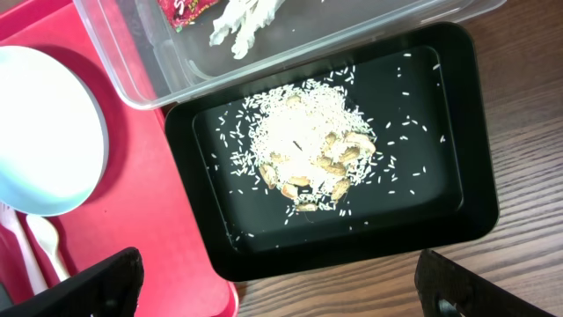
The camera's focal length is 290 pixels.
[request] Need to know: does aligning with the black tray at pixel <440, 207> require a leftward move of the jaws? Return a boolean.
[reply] false
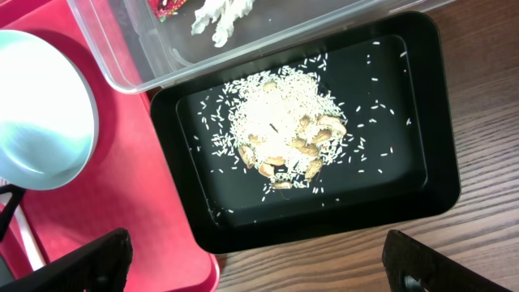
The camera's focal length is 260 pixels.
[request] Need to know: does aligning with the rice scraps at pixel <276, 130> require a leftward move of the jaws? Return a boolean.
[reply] false
